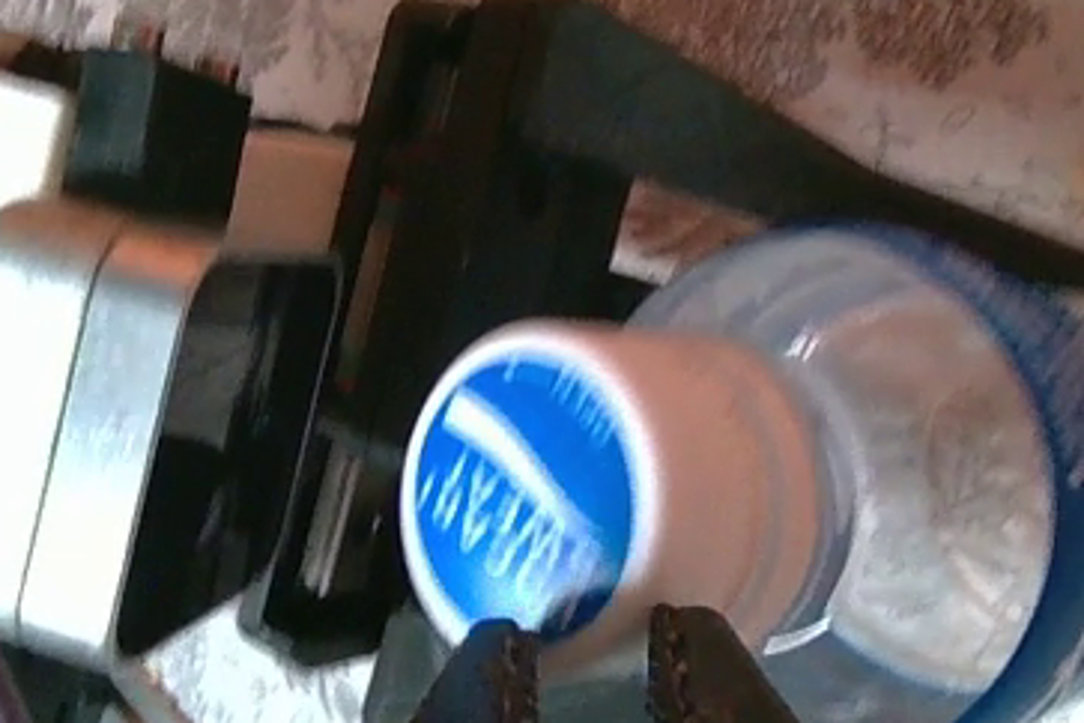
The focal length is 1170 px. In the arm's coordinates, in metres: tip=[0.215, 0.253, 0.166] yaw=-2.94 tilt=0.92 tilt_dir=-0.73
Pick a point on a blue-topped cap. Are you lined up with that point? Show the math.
Blue-topped cap: pixel (521, 512)
Where the gripper would land if lowered vertically: (593, 672)
Gap right in the image: about -0.002 m
Gap up in the image: about 0.013 m
Image right, in the arm's axes = (cos(yaw), sin(yaw)) = (cos(-2.94), sin(-2.94)) = (-0.980, -0.200)
Image up, in the arm's axes = (-sin(yaw), cos(yaw)) = (0.200, -0.980)
Move = gap right * image right + gap up * image up = -0.002 * (-0.980, -0.200) + 0.013 * (0.200, -0.980) = (0.005, -0.012) m
Target = tip + move = (0.215, 0.253) + (0.005, -0.012) = (0.220, 0.241) m
Distance to move = sqrt(0.005^2 + (-0.012)^2) = 0.013 m
Lined up (within 0.02 m)? 0.013 < 0.02, so yes
